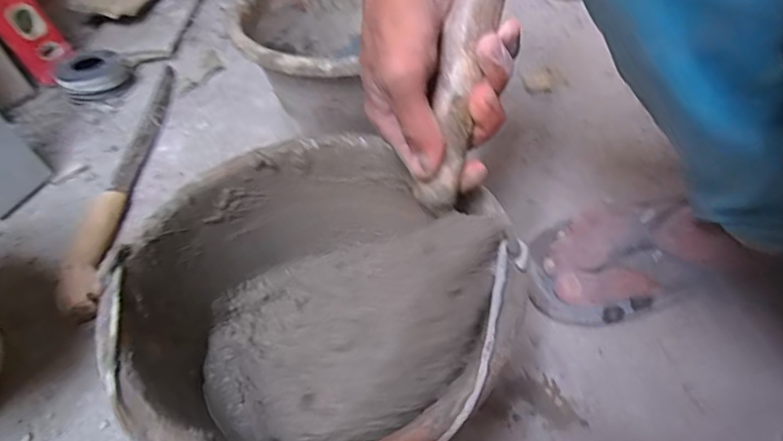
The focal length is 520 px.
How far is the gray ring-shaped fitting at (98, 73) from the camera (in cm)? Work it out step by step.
Edge pixels: (56, 83), (132, 69)
Real size ≈ 10.3 cm
Size in the image = √((132 - 56)² + (83 - 69)²) = 77 px
Depth = focal length × real size / size in the image = 520 × 10.3 / 77 = 69.6 cm
